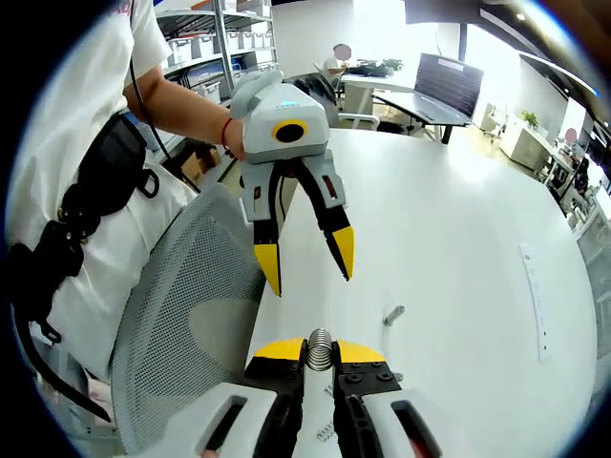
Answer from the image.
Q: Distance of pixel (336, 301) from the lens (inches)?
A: About 11.4 inches
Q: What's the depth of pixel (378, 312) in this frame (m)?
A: About 0.274 meters
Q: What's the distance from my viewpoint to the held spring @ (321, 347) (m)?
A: About 0.103 meters
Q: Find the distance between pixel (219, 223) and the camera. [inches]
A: About 11.0 inches
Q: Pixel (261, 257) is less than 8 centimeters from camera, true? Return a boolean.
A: False
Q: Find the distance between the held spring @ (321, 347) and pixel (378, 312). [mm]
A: About 198 millimeters
